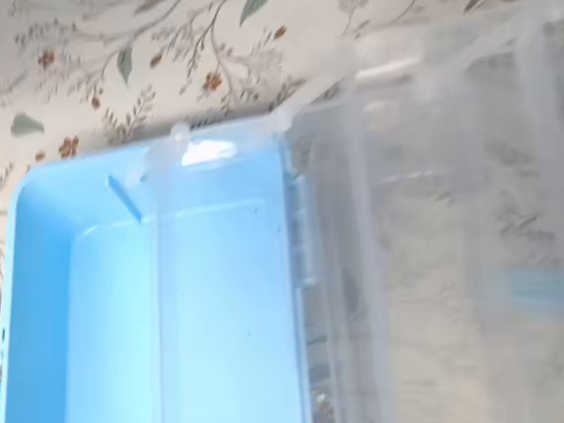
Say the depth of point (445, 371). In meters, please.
0.32 m.
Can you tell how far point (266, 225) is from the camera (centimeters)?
36 cm.
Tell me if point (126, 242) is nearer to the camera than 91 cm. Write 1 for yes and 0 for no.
1
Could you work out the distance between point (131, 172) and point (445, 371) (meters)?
0.19 m.
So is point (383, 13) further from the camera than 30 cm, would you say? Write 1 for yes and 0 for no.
1
